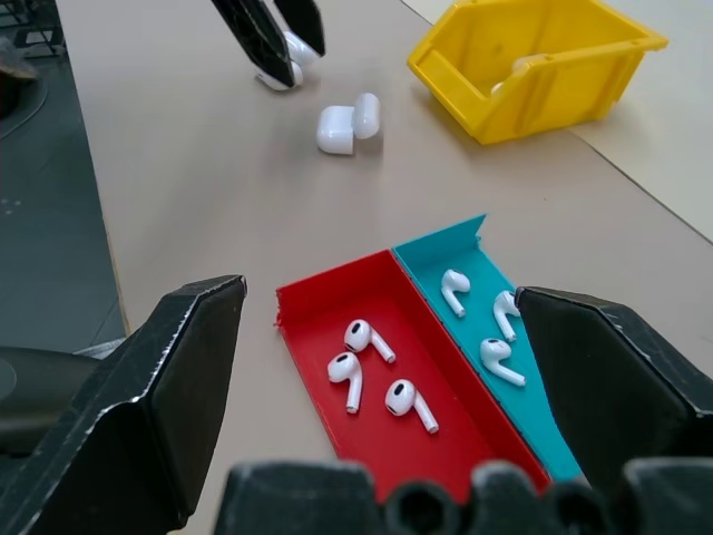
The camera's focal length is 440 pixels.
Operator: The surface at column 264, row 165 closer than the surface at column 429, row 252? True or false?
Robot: false
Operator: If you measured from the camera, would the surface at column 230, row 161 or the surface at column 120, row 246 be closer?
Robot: the surface at column 120, row 246
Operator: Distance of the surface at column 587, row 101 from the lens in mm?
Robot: roughly 373 millimeters
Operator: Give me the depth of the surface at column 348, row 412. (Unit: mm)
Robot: roughly 226 millimeters
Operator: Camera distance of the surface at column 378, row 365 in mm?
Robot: roughly 243 millimeters
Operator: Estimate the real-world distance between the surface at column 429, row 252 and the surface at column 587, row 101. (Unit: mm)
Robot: roughly 223 millimeters
